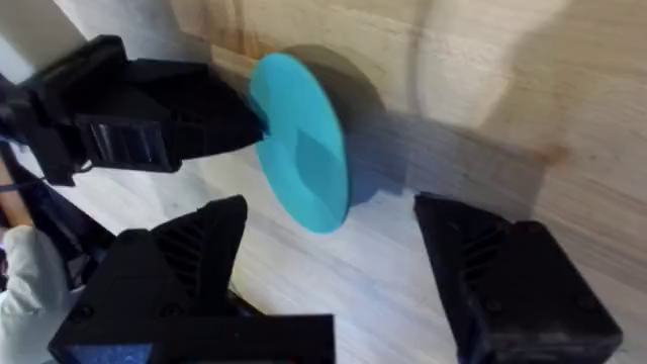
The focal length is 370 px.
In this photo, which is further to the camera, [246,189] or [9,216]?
[9,216]

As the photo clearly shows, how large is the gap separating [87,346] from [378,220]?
0.595 ft

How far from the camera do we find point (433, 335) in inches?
10.84

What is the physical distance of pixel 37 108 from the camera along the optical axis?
0.199 meters

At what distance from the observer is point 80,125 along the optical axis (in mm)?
209

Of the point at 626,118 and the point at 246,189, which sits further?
the point at 246,189

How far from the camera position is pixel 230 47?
25.5cm

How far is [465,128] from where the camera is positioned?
0.622 ft

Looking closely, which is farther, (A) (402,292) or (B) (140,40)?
(B) (140,40)

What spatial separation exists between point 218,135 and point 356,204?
4.02 inches

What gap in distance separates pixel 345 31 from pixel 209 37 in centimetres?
11.3

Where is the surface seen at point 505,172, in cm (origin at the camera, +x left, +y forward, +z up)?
(-9.1, 18.8, 0.2)

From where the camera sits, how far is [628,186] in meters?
0.161

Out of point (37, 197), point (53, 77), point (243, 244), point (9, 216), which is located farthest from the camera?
point (9, 216)

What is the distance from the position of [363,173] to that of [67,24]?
213 millimetres

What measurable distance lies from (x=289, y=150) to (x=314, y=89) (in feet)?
0.192

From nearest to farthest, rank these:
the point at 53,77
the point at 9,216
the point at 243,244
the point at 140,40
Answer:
the point at 53,77
the point at 140,40
the point at 243,244
the point at 9,216

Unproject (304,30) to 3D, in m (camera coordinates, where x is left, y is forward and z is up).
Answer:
(0.014, 0.216, 0.085)

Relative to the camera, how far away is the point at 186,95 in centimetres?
24.6

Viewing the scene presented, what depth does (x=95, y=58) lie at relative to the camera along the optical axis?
0.765 feet

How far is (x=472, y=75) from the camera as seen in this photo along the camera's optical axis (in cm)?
17.6

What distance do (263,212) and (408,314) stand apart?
0.479 ft

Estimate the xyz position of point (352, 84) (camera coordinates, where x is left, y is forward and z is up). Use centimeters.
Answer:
(-1.4, 21.5, 5.4)
